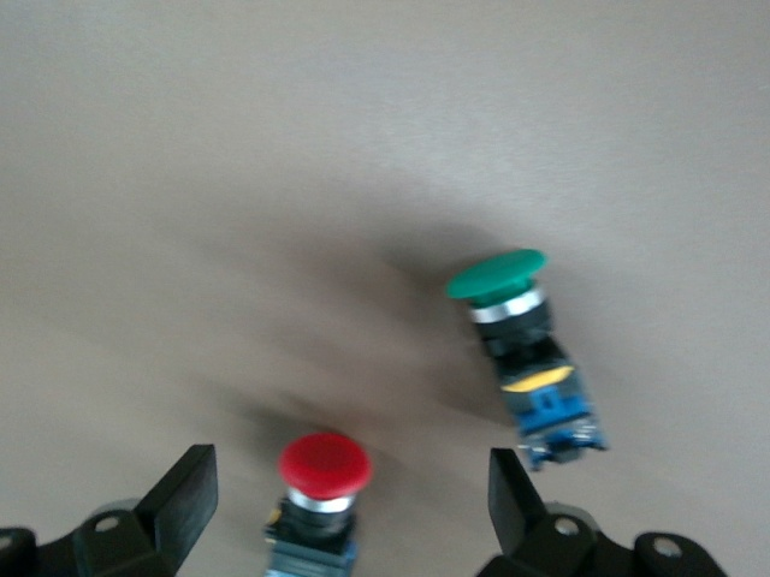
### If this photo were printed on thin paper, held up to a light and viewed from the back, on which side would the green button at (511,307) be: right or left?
left

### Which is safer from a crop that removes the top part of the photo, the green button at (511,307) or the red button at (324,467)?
the red button

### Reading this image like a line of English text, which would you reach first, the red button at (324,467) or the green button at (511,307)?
the red button

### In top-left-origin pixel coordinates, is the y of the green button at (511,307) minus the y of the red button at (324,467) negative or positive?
negative

